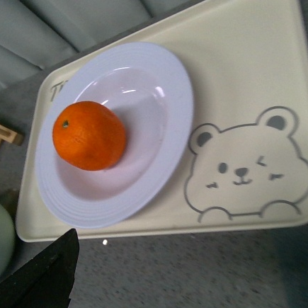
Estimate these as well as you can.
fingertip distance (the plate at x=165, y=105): 8.8 inches
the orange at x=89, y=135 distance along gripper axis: 7.5 inches
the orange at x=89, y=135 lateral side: Left
